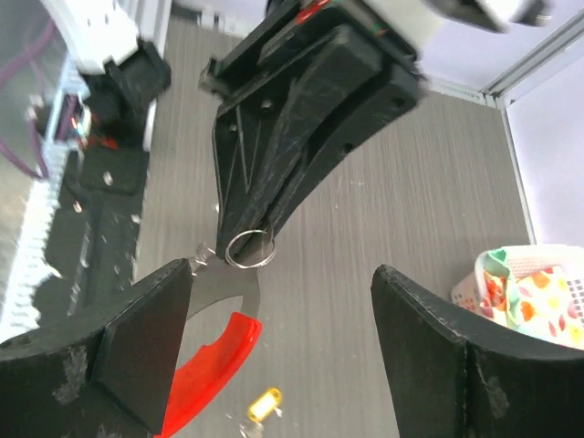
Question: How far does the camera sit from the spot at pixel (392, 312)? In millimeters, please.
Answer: about 120 millimeters

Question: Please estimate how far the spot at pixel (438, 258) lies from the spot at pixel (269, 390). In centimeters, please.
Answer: about 35.8 centimeters

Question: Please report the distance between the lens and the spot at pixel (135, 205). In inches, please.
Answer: about 20.2 inches

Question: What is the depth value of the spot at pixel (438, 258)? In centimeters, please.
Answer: about 66.7 centimeters

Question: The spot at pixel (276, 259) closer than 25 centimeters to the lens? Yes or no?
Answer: no

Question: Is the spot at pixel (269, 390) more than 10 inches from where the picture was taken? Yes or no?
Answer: yes

